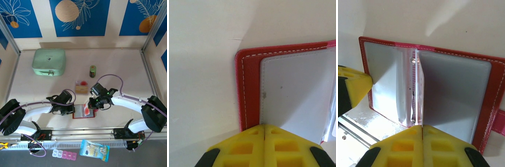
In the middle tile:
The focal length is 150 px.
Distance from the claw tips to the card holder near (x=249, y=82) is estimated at 4 centimetres.
